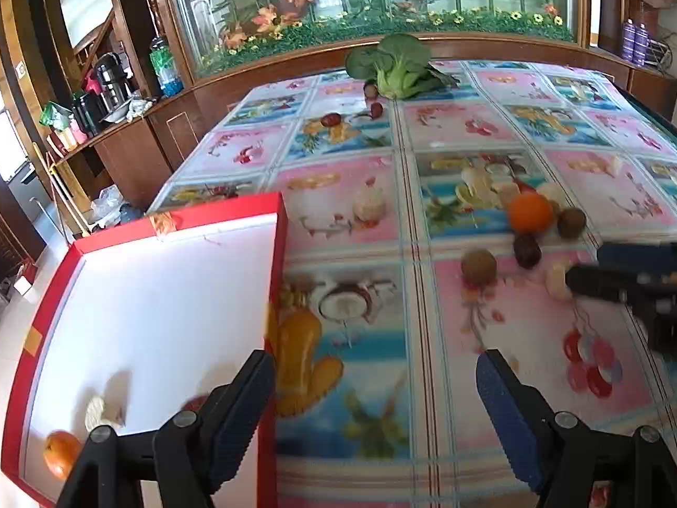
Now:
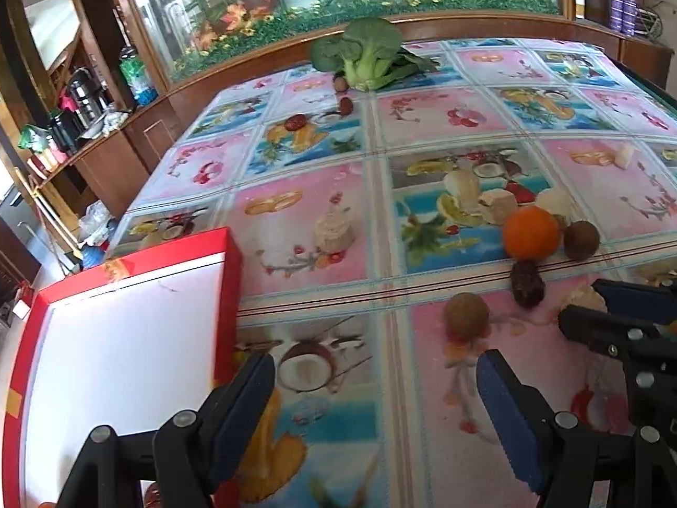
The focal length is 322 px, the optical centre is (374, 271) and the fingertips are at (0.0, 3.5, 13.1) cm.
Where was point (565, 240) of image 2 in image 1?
[558, 223]
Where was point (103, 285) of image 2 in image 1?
[146, 238]
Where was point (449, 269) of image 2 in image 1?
[464, 237]
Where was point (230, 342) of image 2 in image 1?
[278, 283]
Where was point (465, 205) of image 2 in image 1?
[478, 193]
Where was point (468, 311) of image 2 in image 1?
[481, 264]
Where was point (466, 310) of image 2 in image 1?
[479, 263]
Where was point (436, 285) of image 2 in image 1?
[454, 247]
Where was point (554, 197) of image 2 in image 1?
[551, 188]
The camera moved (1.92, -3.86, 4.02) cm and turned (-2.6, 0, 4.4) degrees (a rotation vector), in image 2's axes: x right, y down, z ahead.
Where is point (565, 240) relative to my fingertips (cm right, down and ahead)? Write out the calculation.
Same point in image 1: (558, 223)
Lens distortion: too large to triangulate
Depth ≈ 16.9 cm
Right of the camera ≈ 11.6 cm
Down from the camera ≈ -1.9 cm
Offset = (right, down, depth) - fingertips = (11.6, -1.9, 16.9) - (0.0, 3.5, 13.1) = (11.6, -5.4, 3.8) cm
Is that point where the fingertips would close? no
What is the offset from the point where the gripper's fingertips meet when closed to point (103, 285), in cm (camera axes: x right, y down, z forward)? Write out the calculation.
Same point in image 1: (146, 238)
Lens distortion: too large to triangulate
Depth ≈ 21.2 cm
Right of the camera ≈ -24.2 cm
Down from the camera ≈ 1.3 cm
Offset = (right, down, depth) - fingertips = (-24.2, 1.3, 21.2) - (0.0, 3.5, 13.1) = (-24.2, -2.2, 8.1) cm
Is that point where the fingertips would close? no
